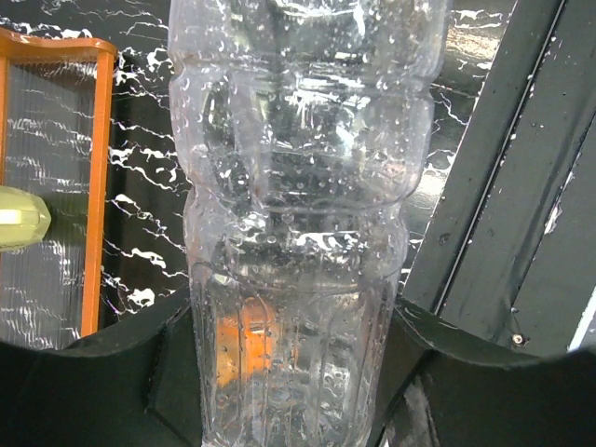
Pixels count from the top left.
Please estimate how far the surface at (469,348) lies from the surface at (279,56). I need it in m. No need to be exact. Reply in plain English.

The real-world distance between the surface at (469,348) and the surface at (279,56) is approximately 0.07 metres.

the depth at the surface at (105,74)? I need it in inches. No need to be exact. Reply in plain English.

Relative to the camera, the surface at (105,74) sits at a depth of 18 inches.

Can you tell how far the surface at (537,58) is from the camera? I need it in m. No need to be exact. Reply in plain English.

The camera is separated from the surface at (537,58) by 0.36 metres.

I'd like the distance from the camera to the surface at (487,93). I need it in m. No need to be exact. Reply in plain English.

The surface at (487,93) sits 0.37 metres from the camera.

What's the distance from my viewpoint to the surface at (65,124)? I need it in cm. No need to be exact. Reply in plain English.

The camera is separated from the surface at (65,124) by 49 centimetres.

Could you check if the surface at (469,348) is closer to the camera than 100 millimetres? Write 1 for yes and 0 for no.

1

